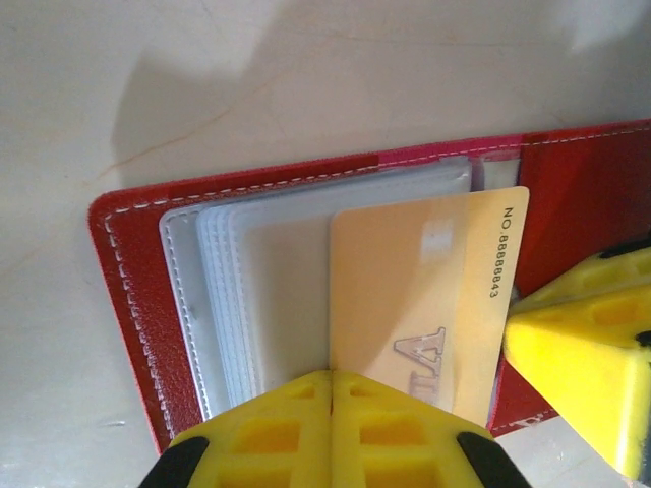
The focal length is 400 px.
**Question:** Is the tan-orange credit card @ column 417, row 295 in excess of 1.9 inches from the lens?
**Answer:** yes

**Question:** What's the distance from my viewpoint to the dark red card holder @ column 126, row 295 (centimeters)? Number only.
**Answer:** 7.5

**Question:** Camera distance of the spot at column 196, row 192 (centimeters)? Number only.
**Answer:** 7.5

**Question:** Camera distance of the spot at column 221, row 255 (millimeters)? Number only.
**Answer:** 76

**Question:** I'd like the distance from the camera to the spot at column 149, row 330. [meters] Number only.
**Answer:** 0.079

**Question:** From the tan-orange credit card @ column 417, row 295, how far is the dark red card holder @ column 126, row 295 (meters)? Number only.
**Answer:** 0.063

